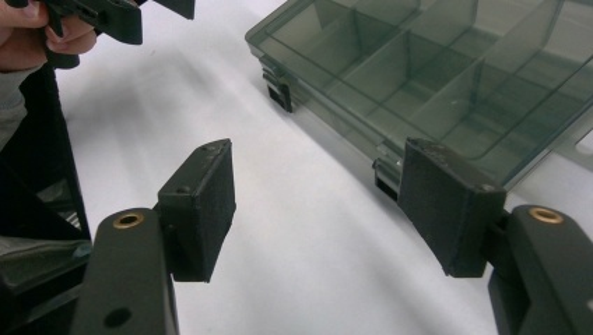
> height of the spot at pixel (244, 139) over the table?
0.0cm
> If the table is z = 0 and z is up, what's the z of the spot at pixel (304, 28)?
2.4cm
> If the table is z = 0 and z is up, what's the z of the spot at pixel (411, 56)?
2.3cm
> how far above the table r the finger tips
7.1cm
